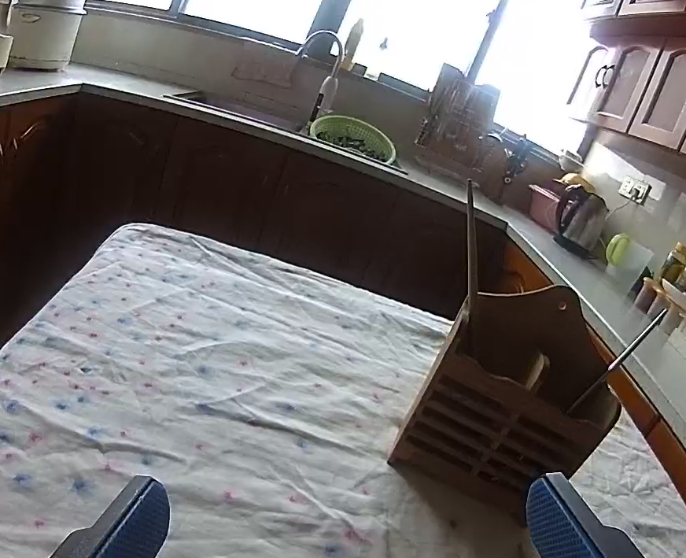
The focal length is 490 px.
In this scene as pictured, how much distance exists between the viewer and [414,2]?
6.284 ft

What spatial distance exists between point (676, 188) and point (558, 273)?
822 millimetres

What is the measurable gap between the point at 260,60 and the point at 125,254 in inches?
60.50

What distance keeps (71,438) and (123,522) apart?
0.818ft

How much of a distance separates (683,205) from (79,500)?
182.8 cm

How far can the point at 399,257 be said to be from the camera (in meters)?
1.550

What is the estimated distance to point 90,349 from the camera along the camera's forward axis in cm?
37.0

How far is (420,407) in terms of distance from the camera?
36.5 centimetres

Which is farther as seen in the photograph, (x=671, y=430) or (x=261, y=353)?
(x=671, y=430)

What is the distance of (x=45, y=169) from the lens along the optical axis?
126.6cm

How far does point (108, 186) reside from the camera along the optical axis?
1.430 m

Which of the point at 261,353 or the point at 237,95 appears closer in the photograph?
the point at 261,353

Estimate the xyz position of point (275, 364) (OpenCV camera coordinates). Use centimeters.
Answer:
(-6.4, 8.1, 45.4)

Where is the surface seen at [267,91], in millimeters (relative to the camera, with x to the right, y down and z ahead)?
(-302, -763, 1852)

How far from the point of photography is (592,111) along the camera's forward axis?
1653mm

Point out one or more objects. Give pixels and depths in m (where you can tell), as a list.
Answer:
- green colander (352, 131): 1.768 m
- cloth-covered table (178, 378): 0.382 m
- chopstick (470, 253)
- wooden utensil holder (504, 410): 0.345 m

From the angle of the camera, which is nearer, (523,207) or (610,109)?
(610,109)

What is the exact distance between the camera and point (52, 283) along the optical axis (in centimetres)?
151.6
